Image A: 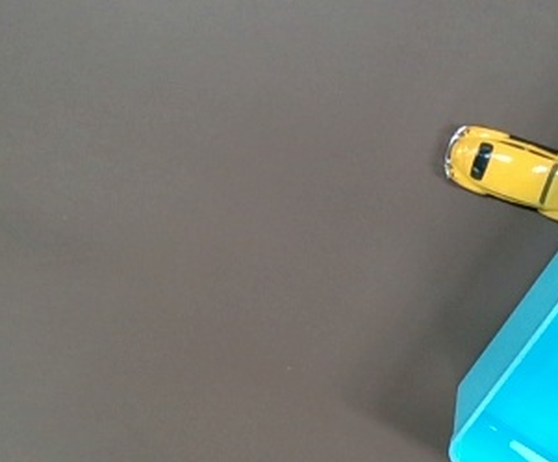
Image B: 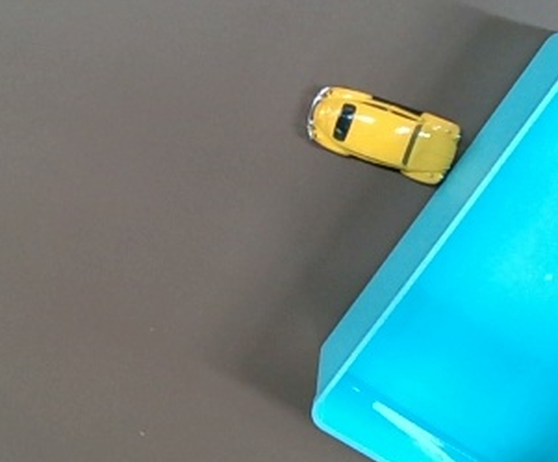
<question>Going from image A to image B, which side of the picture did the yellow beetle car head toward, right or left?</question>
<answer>Left.</answer>
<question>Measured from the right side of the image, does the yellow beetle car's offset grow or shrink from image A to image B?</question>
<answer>Grow.</answer>
